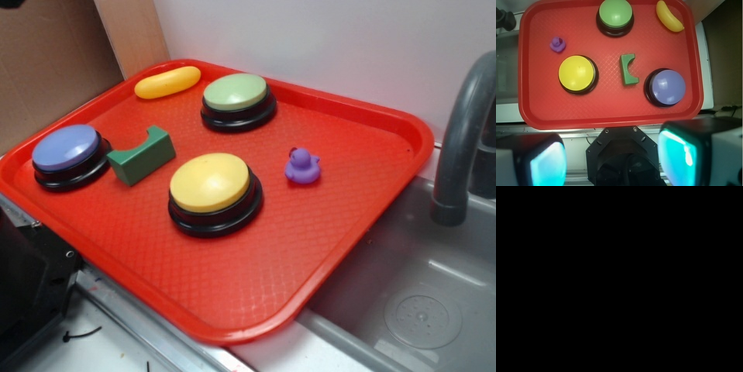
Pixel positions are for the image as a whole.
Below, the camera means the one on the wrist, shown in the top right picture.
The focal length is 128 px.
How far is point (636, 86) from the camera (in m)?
0.285
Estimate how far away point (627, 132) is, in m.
0.262
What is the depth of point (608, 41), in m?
0.288
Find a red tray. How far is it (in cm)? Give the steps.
Pixel: (612, 120)
Endpoints: (518, 64), (700, 64)
Apparent span = 700 - 518 = 182 px
Actual span ≈ 40.1 cm
Depth = focal length * actual span / apparent span = 128 * 40.1 / 182 = 28.2 cm
